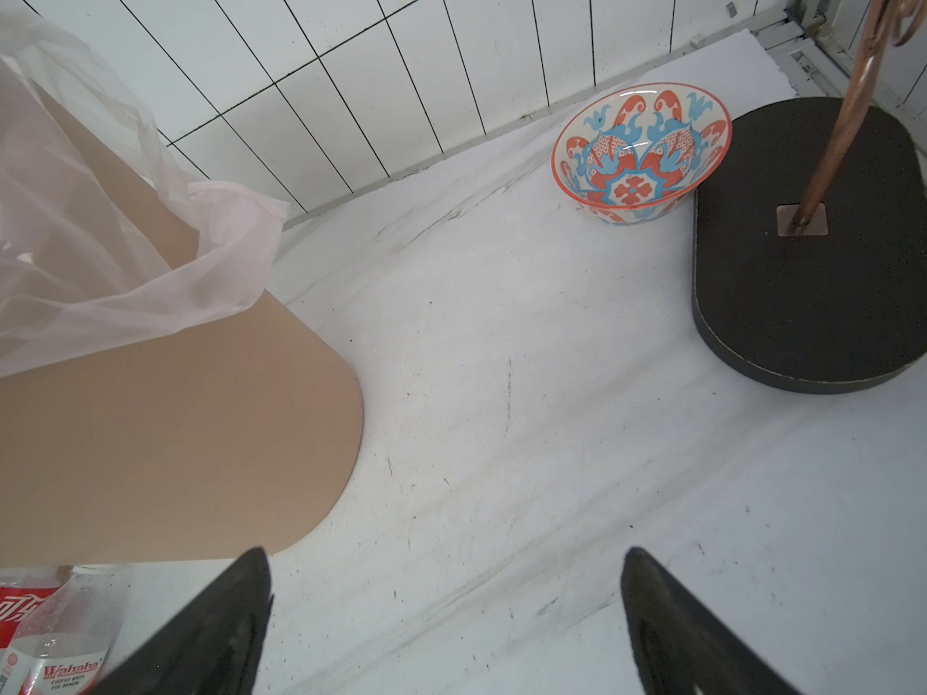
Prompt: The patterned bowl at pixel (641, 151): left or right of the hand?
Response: Right.

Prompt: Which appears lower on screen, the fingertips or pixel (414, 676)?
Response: Pixel (414, 676).

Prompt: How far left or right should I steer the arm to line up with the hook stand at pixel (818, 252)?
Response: Right: 9.5 inches.

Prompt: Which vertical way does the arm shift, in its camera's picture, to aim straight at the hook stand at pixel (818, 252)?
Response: Up.

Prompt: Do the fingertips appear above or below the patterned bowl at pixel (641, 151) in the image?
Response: Below.

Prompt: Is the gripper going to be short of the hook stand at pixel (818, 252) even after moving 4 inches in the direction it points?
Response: Yes.

